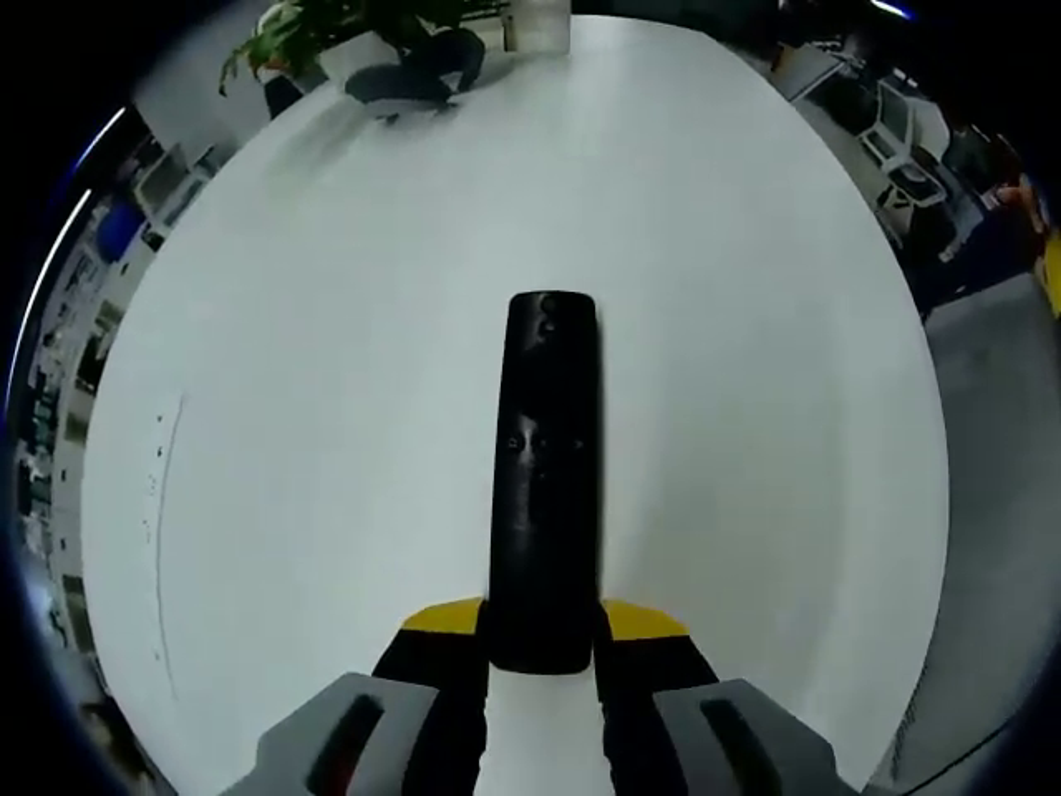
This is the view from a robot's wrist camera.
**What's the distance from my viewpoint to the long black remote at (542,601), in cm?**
roughly 10.6 cm

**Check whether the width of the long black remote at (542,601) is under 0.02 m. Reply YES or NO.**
NO

